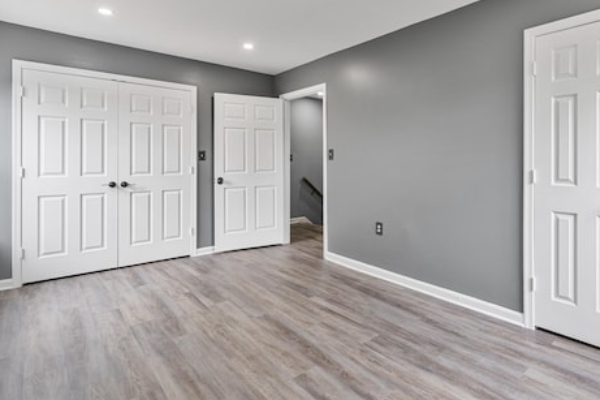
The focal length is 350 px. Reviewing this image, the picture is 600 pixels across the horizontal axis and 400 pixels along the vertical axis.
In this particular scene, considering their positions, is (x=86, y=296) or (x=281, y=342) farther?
(x=86, y=296)

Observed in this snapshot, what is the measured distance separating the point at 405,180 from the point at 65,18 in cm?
344

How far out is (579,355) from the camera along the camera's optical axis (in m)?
2.09

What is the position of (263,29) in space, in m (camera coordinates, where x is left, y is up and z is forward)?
(0.34, 1.65, 3.35)

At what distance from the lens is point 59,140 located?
12.5ft

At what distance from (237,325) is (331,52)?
3065 mm

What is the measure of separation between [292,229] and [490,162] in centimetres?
409

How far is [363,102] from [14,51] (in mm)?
3389

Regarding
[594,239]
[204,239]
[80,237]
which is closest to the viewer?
[594,239]

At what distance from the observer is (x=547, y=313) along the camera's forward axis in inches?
92.4

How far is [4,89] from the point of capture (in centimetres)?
355

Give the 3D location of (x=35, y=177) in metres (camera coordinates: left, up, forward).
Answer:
(2.53, 0.24, 3.73)

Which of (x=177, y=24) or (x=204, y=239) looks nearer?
(x=177, y=24)

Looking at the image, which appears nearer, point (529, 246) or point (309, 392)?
point (309, 392)

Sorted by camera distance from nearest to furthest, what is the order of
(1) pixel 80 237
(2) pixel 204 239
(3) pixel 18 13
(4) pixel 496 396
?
(4) pixel 496 396 < (3) pixel 18 13 < (1) pixel 80 237 < (2) pixel 204 239

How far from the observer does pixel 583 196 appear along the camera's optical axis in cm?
212

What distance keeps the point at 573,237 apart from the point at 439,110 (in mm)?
1407

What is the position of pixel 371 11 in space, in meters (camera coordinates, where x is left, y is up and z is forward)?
(-0.62, 1.62, 2.85)

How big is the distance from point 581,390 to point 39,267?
4.48 meters

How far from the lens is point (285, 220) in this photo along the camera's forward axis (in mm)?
5190

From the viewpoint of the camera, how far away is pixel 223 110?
4.64 m

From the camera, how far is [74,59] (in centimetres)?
382

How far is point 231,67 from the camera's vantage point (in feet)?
15.6
